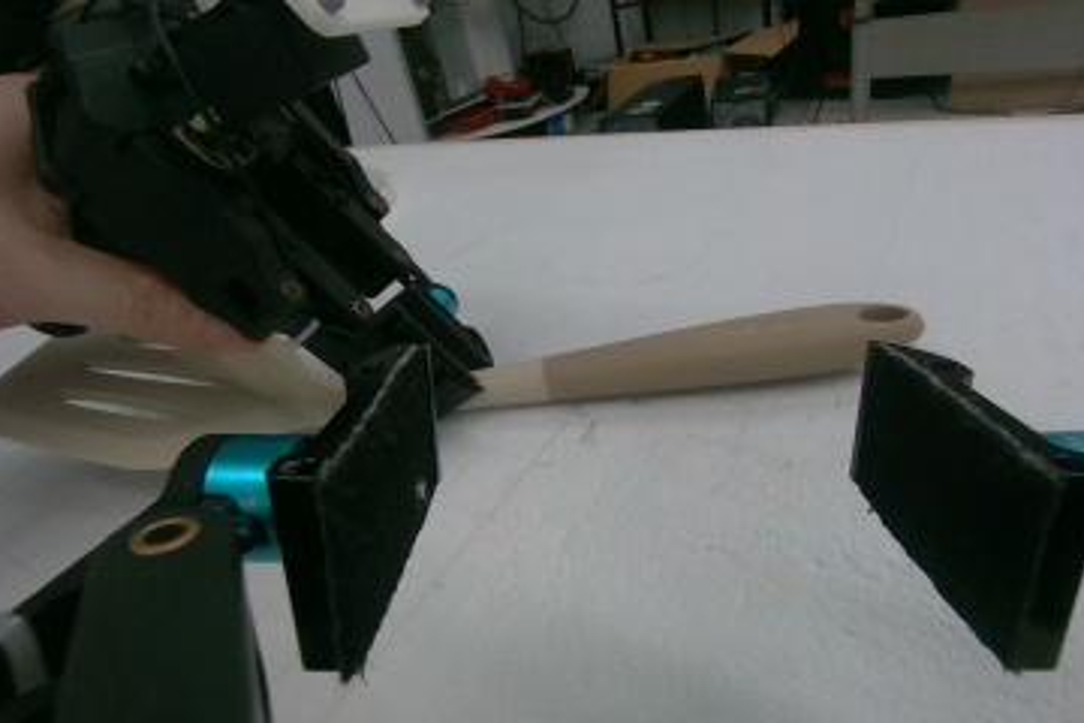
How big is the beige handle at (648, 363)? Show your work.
True span ≈ 13.8 cm
Opposite edges: (486, 385), (922, 327)
Span in the image = √((922 - 486)² + (385 - 327)²) = 440 px
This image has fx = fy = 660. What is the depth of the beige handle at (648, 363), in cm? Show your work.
Depth = focal length · true span / span in the image = 660 · 13.8 / 440 = 20.7 cm
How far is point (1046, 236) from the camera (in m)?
0.246
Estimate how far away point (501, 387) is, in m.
0.220
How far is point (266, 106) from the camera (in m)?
0.164
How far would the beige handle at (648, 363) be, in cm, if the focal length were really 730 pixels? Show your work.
Depth = focal length · true span / span in the image = 730 · 13.8 / 440 = 22.9 cm
